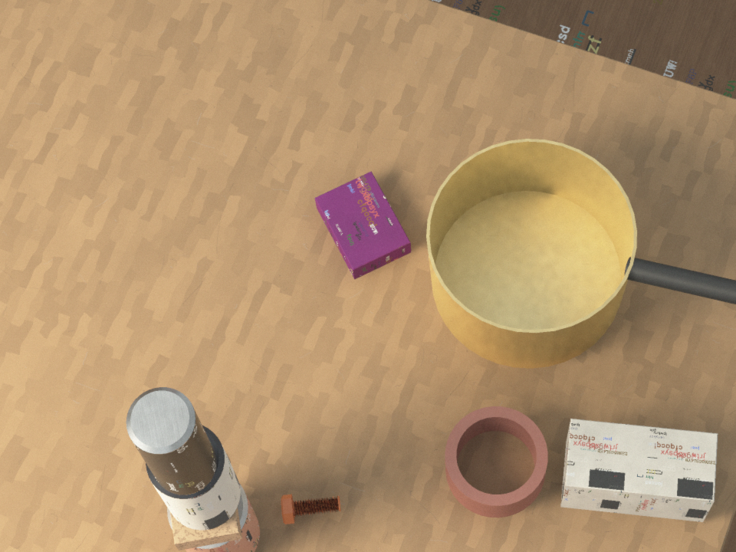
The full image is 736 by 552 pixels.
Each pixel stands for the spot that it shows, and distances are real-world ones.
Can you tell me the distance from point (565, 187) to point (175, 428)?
60.5 centimetres

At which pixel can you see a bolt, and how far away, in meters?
(306, 507), 1.695 meters

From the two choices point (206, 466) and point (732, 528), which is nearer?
point (206, 466)

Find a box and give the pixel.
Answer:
(363,225)

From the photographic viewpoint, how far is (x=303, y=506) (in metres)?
1.696

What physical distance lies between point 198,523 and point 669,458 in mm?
437

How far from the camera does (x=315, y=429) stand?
1741 mm

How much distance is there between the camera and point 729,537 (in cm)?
256.9

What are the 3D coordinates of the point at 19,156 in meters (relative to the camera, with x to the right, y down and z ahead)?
(-0.368, -0.126, 1.865)

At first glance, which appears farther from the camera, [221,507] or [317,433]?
[317,433]

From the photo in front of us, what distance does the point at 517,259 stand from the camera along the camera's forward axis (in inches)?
70.52

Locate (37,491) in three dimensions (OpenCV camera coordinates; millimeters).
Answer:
(-324, 212, 1732)

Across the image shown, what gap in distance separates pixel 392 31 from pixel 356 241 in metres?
0.258

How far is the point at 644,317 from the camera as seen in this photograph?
5.795 ft

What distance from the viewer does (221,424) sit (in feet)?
5.734

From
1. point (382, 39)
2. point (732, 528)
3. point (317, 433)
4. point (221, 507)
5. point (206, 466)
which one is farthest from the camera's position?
point (732, 528)

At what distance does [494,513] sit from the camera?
1.684m

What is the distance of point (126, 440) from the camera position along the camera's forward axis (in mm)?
1747

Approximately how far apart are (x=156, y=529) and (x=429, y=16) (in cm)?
62.1
